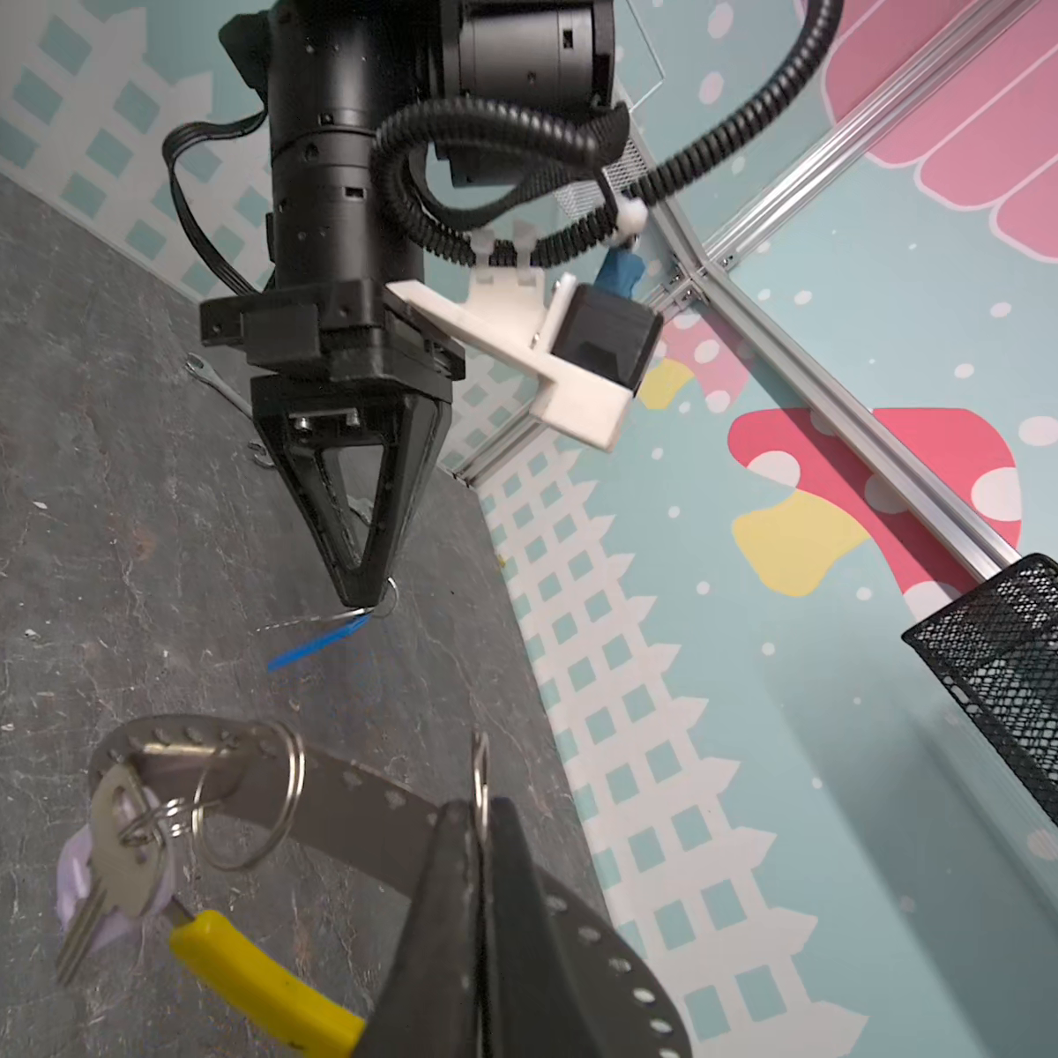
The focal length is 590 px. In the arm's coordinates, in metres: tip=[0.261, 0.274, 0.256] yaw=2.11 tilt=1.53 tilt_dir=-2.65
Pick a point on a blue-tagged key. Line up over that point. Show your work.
Blue-tagged key: pixel (316, 643)
Going straight down, the gripper lands: below the image
Offset right in the image ~ 0.082 m
Offset up in the image ~ 0.282 m
Image right, in the arm's axes = (cos(yaw), sin(yaw)) = (cos(2.11), sin(2.11)) = (-0.513, 0.858)
Image up, in the arm's axes = (-sin(yaw), cos(yaw)) = (-0.858, -0.513)
Move = offset right * image right + offset up * image up = 0.082 * (-0.513, 0.858) + 0.282 * (-0.858, -0.513) = (-0.284, -0.074) m
New position = tip + move = (0.261, 0.274) + (-0.284, -0.074) = (-0.023, 0.200) m
Length of the move = sqrt((-0.284)**2 + (-0.074)**2) = 0.293 m
Lined up to begin with (within 0.02 m)? 0.293 >= 0.02, so no
